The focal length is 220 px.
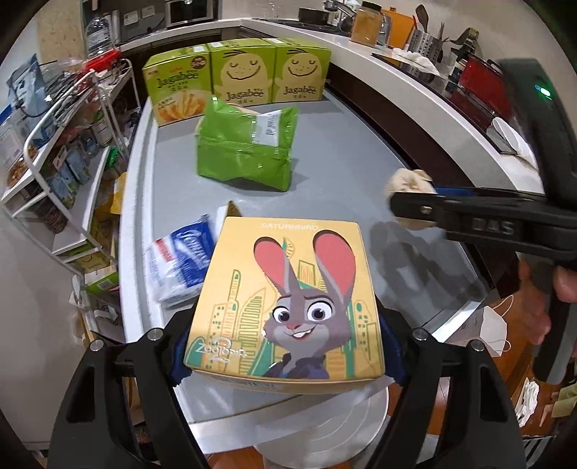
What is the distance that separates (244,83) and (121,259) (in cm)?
31.2

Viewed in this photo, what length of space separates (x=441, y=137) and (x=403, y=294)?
189 millimetres

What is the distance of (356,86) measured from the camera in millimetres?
310

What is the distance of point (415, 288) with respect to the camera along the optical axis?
0.194 meters

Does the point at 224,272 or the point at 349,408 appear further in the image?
the point at 349,408

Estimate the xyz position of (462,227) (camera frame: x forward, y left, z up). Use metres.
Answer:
(0.081, -0.083, 0.004)

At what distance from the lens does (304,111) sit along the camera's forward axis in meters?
0.345

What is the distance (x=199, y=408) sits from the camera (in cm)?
12.5

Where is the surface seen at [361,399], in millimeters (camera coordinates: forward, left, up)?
(133, -60, -130)

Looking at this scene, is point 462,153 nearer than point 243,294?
No

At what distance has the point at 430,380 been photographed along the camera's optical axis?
0.153 ft

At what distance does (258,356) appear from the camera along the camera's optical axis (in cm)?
6.9

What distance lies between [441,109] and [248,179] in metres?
0.242

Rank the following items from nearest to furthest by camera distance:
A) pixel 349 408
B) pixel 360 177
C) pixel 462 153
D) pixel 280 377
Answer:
pixel 280 377, pixel 349 408, pixel 462 153, pixel 360 177

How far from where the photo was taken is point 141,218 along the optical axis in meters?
0.201

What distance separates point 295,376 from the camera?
64 mm

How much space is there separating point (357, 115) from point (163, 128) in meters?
0.347
